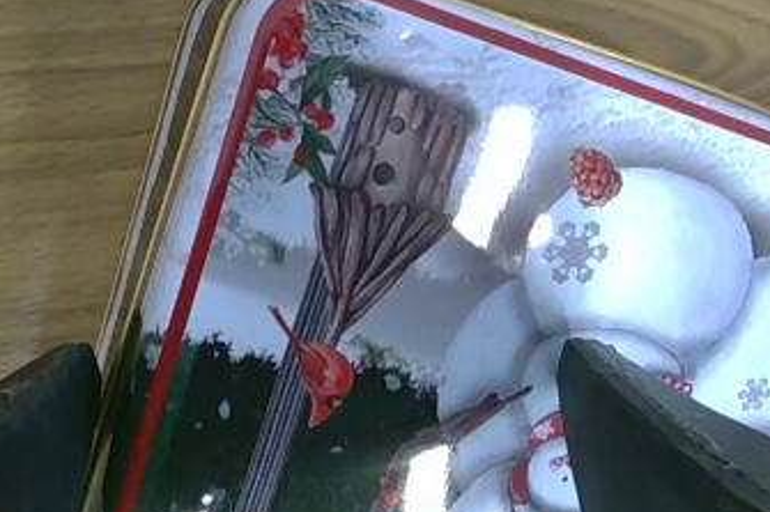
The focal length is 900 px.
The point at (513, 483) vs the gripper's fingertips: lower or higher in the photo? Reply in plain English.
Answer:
The point at (513, 483) is lower in the photo.
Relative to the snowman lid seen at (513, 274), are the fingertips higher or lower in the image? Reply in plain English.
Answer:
The fingertips are lower in the image.
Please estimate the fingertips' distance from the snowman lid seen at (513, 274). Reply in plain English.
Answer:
Distance from the claw tips to the snowman lid seen at (513, 274) is estimated at 3.3 centimetres.
